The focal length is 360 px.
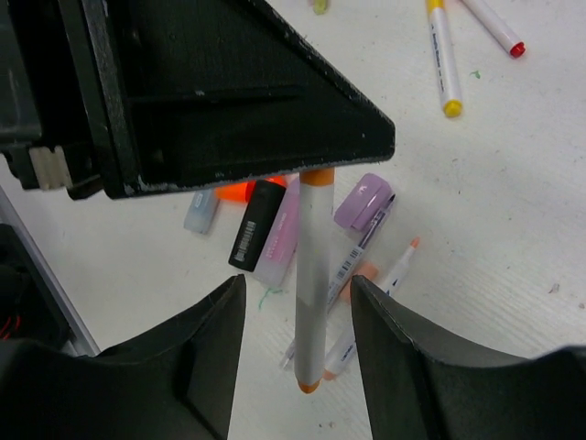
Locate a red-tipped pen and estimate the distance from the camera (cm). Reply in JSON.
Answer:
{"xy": [494, 26], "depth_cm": 25.8}

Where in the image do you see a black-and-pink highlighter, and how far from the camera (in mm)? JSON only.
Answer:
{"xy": [258, 225], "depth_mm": 283}

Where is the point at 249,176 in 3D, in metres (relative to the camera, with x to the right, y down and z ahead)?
(-0.015, -0.014, 0.105)

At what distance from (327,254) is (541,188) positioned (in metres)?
0.171

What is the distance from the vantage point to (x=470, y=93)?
10.20 inches

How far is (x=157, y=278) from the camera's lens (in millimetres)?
327

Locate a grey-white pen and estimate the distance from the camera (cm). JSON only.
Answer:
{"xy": [311, 285], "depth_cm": 13.7}

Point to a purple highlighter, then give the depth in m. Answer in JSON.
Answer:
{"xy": [363, 203], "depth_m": 0.250}

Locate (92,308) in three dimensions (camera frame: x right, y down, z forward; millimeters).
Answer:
(-204, 81, 350)

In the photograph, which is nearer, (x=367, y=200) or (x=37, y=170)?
(x=37, y=170)

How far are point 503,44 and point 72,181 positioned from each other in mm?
290

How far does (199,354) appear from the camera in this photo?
80mm

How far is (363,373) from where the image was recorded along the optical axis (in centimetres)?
12.0

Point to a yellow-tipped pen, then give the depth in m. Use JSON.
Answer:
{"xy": [439, 55], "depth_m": 0.269}

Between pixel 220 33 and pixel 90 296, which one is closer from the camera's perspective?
pixel 220 33

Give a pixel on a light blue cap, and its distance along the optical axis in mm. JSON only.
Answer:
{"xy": [200, 214], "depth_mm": 311}

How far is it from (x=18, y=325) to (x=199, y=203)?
0.245 metres

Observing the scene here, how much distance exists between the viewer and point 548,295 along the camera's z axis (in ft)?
0.681

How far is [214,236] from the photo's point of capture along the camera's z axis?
313mm

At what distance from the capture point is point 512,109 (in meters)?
0.244

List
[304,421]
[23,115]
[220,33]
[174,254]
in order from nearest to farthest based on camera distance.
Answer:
[23,115] → [220,33] → [304,421] → [174,254]

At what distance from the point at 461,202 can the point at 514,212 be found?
3.2cm

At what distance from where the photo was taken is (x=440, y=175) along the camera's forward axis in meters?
0.251
